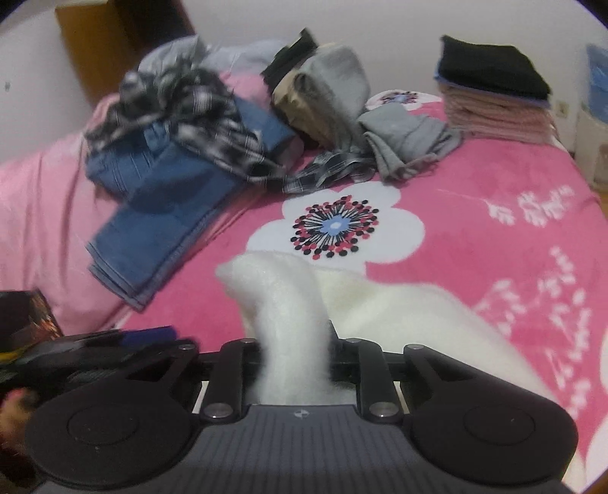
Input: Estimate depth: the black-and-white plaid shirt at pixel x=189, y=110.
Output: That's 17.2 inches.
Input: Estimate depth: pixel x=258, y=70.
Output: That's 23.0 inches.
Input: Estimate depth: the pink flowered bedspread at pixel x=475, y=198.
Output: That's 13.8 inches.
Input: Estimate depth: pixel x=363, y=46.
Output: That's 47.9 inches.
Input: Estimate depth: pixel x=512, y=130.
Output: That's 16.1 inches.
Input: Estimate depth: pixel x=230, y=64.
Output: That's 24.1 inches.
